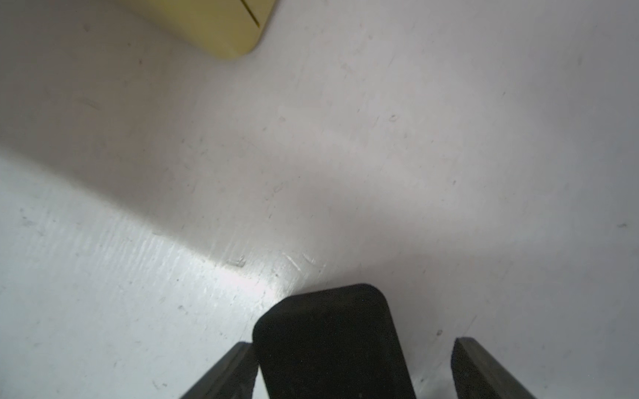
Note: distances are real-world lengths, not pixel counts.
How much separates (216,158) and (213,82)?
0.110 feet

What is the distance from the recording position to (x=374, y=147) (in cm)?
11.3

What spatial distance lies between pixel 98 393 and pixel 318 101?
18.1 cm

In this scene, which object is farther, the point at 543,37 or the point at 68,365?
the point at 68,365

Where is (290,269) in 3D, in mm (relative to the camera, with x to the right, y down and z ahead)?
(-13, 32, 120)

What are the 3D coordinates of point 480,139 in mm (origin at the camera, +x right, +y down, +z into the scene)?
(72, -25, 106)

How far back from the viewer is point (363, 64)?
11.3 centimetres

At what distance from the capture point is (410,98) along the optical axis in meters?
0.110

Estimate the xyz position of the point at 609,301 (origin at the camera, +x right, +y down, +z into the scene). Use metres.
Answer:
(0.128, 0.042, 0.098)

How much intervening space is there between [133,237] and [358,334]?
119mm

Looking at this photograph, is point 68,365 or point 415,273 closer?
point 415,273

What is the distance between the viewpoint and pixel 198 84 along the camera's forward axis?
12.5cm

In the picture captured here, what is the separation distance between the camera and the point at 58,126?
0.445 ft

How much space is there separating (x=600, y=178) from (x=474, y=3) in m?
0.090

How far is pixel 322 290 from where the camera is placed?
0.371 ft

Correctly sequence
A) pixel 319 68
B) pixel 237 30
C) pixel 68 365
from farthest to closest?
pixel 68 365 > pixel 319 68 > pixel 237 30

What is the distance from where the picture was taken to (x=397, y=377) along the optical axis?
0.096 m

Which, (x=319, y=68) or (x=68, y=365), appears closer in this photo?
(x=319, y=68)

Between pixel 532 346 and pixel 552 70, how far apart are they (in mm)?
115

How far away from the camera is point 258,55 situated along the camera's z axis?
119 millimetres

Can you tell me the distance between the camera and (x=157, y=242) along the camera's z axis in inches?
5.10

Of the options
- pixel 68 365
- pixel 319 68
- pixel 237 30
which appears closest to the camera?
pixel 237 30

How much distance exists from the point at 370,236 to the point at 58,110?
0.165 metres
